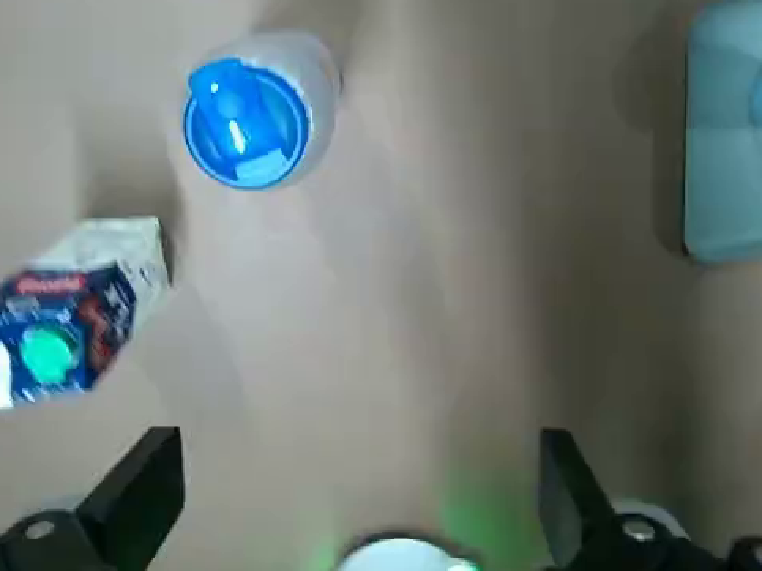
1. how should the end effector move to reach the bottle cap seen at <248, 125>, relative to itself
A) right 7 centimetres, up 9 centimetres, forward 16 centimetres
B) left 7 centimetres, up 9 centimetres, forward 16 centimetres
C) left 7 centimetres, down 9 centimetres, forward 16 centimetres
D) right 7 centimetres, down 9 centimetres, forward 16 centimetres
B
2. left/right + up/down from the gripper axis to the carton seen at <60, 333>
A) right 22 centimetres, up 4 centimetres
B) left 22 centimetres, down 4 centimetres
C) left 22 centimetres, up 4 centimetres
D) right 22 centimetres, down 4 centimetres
B
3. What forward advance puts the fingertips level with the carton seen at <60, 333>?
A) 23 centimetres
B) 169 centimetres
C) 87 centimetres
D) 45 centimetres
A
